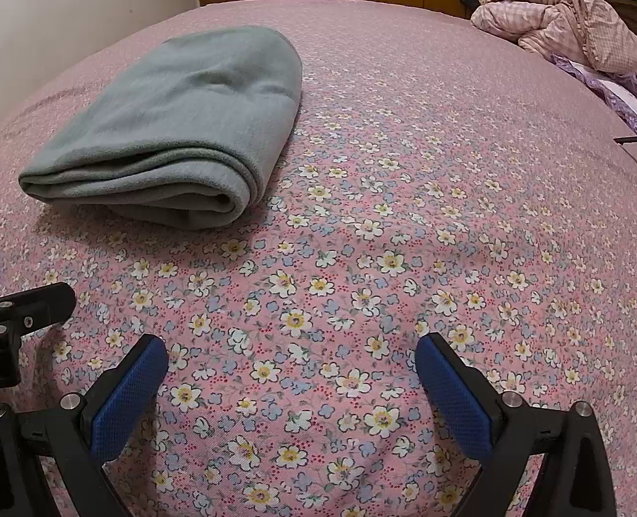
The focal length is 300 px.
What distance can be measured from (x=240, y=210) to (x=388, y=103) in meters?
0.156

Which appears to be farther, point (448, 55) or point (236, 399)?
point (448, 55)

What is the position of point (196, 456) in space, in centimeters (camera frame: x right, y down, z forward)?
(-4.0, 6.8, 8.1)

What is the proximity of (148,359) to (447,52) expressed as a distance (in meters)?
0.488

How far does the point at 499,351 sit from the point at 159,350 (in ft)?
0.429

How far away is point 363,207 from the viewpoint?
0.468ft

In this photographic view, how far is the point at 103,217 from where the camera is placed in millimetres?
139

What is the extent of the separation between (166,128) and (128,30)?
2.511 meters

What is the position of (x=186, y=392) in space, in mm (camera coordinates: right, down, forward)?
(-46, 48, 93)

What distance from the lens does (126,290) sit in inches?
4.49

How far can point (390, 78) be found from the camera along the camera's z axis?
0.241 meters

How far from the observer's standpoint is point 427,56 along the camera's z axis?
30.4cm

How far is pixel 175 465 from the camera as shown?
3.04 inches

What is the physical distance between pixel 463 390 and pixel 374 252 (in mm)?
71

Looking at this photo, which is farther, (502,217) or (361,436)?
(502,217)

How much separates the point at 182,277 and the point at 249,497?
0.091m

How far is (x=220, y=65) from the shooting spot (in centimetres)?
15.1

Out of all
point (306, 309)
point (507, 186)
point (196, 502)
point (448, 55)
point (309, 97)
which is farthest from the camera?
point (448, 55)

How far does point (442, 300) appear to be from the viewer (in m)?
0.117

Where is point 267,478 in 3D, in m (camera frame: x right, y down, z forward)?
(-0.015, 0.073, 0.079)

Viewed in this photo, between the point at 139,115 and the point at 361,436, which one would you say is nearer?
the point at 361,436

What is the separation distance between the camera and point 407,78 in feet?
0.803

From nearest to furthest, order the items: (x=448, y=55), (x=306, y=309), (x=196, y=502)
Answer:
(x=196, y=502), (x=306, y=309), (x=448, y=55)
